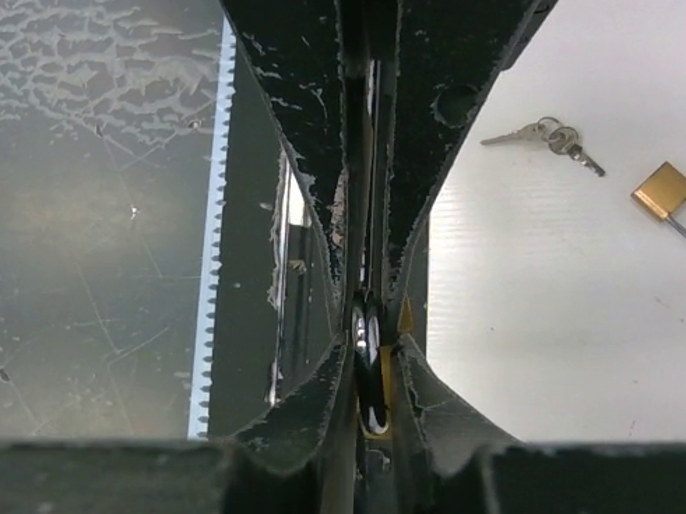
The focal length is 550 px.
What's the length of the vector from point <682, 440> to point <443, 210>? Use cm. 21 cm.
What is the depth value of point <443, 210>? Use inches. 15 in.
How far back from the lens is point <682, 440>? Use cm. 31 cm.
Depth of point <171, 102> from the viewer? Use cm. 46 cm.
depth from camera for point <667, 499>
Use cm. 3 cm.
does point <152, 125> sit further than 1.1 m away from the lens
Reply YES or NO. NO.
